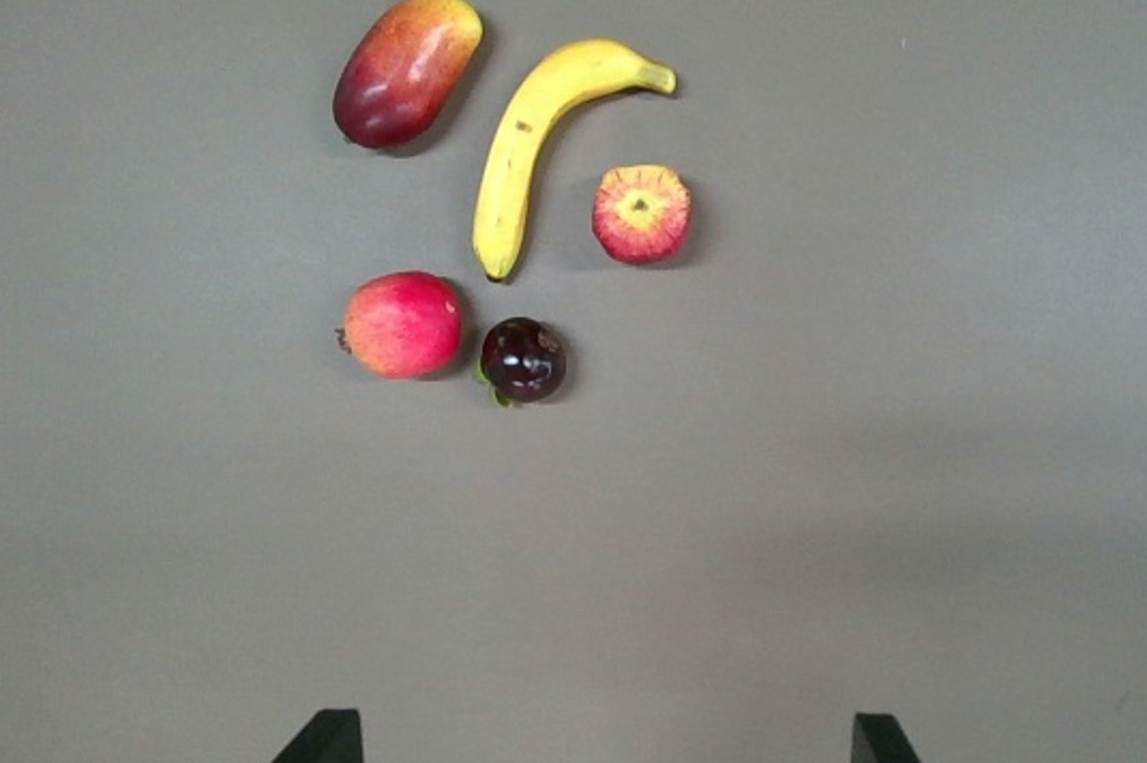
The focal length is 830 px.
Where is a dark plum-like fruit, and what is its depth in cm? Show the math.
Position in the image: (519, 352)
Edge pixels: (481, 361), (564, 361)
Span in pixels = 564 - 481 = 83 px
True span ~ 5.8 cm
Distance from the camera = focal length * true span / span in pixels = 830 * 5.8 / 83 = 58.0 cm
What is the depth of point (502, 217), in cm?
57.7
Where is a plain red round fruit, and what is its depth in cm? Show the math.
Position in the image: (401, 326)
Edge pixels: (344, 324), (462, 324)
Span in pixels = 462 - 344 = 118 px
True span ~ 7.9 cm
Distance from the camera = focal length * true span / span in pixels = 830 * 7.9 / 118 = 55.6 cm
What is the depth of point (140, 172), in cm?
61.1
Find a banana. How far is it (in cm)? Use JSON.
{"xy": [588, 69], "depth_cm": 56.5}
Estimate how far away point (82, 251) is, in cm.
62.0
